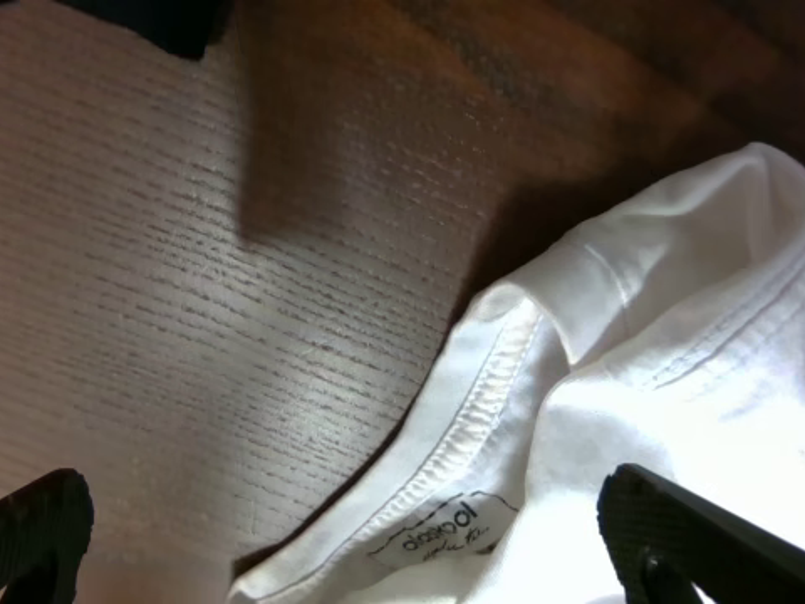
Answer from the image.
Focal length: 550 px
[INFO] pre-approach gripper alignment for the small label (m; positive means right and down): [0.04, 0.07]
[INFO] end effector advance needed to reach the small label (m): 0.05
